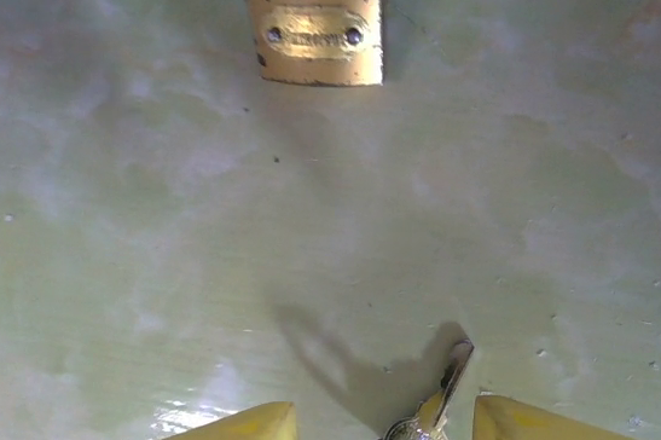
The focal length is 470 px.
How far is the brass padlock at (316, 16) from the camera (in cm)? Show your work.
Real span: about 2.9 cm
Edge pixels: (250, 16), (383, 16)
Span in the image = 383 - 250 = 133 px
Distance from the camera = focal length * real span / span in the image = 470 * 2.9 / 133 = 10.2 cm
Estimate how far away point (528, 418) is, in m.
0.08
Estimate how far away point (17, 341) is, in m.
0.12
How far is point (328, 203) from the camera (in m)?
0.12
